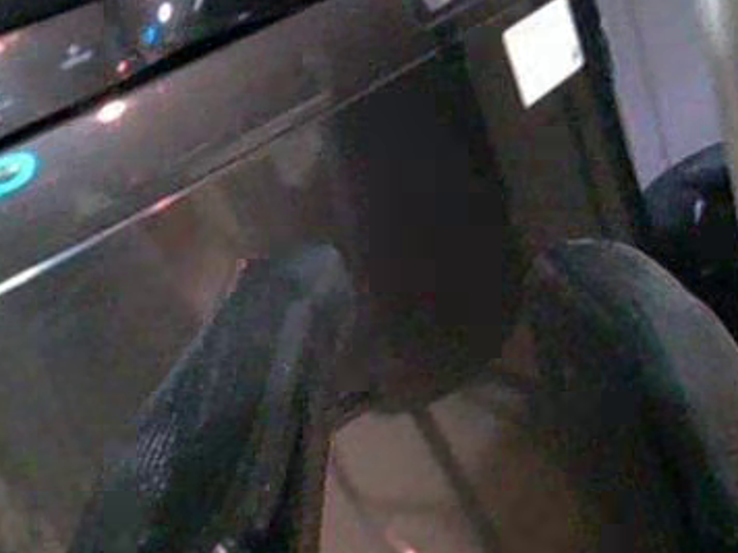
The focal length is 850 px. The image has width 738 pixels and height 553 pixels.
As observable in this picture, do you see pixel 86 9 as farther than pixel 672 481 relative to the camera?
Yes

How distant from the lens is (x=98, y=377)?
0.348 metres

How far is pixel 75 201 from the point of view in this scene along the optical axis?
0.329 meters

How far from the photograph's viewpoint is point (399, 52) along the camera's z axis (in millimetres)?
389

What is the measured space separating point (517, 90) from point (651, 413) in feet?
1.272

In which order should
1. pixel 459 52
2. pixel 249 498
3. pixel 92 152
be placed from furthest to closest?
1. pixel 459 52
2. pixel 92 152
3. pixel 249 498

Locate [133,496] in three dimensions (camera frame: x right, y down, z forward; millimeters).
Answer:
(-18, 16, 65)

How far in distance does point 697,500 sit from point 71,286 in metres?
0.305

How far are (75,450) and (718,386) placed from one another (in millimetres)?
324

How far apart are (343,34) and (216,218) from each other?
0.101 metres

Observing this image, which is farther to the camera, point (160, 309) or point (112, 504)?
point (160, 309)

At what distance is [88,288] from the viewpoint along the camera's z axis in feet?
1.106

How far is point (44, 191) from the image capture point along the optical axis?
32.4 centimetres

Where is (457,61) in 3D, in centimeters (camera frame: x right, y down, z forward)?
(4.4, -10.7, 41.1)

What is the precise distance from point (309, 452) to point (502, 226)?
385 millimetres

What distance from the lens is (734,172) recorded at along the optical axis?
574mm

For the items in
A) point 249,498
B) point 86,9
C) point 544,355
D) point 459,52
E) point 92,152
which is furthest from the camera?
point 86,9

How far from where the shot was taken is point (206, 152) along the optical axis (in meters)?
0.349

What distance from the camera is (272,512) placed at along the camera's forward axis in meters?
0.063

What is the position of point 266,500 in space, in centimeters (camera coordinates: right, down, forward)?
(-0.7, 1.6, 6.3)

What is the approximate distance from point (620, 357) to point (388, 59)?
330 millimetres

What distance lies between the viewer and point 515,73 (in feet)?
1.424

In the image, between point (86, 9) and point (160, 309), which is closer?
point (160, 309)
